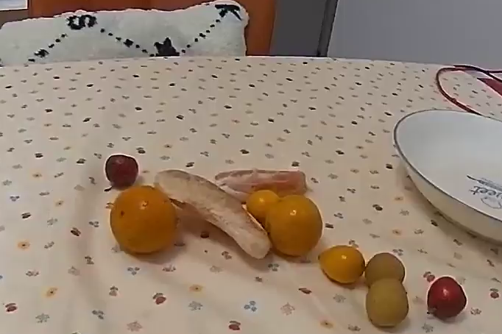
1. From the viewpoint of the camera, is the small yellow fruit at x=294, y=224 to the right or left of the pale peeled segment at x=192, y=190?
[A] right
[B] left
A
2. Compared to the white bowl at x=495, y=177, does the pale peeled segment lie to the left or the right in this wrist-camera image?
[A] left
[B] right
A
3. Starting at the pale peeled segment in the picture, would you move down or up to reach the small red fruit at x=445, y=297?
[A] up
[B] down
B
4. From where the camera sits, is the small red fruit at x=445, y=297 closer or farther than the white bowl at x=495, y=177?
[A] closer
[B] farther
A
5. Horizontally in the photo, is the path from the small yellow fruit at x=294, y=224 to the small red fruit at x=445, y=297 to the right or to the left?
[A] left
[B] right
B
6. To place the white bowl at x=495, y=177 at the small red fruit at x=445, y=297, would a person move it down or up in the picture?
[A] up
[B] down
B
